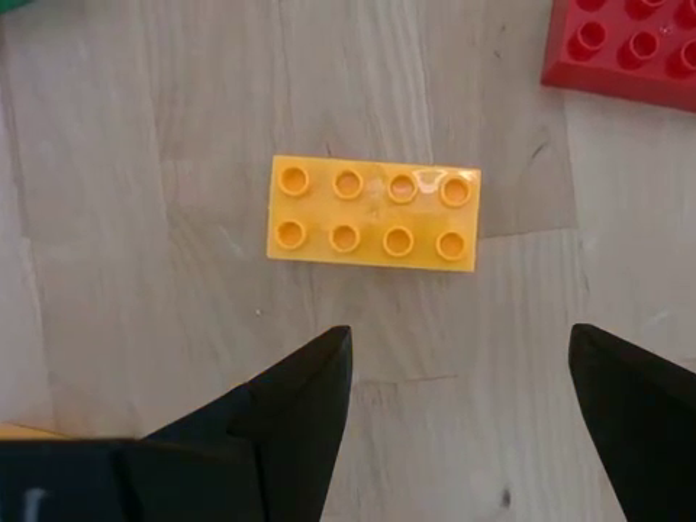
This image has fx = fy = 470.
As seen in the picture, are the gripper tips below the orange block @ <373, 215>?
yes

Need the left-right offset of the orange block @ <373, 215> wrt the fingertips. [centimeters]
2.2 centimeters to the left

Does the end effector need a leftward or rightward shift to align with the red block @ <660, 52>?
right

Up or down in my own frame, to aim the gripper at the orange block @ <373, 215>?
up

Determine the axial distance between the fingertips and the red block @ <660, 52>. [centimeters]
~6.1 centimeters

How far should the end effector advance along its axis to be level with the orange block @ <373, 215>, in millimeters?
~39 millimeters

